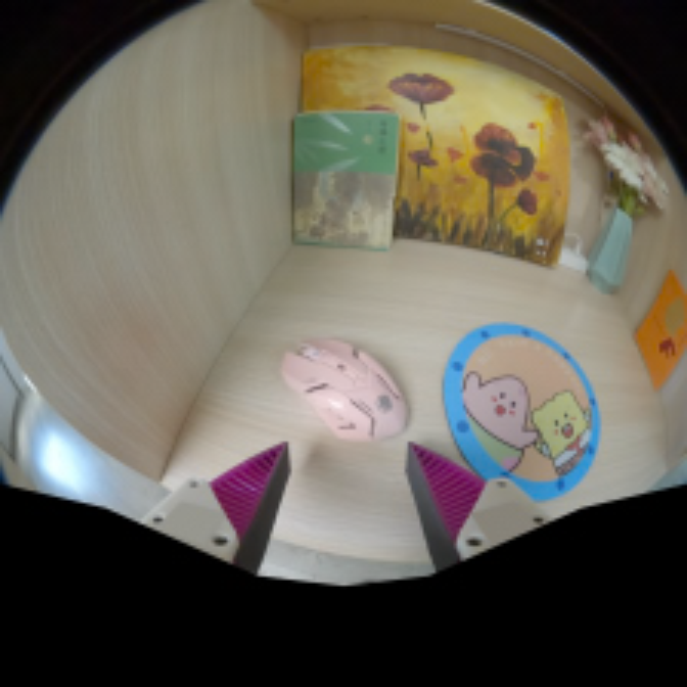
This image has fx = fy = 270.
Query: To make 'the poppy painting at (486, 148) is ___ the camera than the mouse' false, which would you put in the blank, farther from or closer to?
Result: closer to
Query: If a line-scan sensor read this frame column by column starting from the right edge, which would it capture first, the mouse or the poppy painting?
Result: the poppy painting
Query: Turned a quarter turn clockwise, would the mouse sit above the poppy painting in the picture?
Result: yes
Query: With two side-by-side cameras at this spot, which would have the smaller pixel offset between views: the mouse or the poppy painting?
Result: the poppy painting
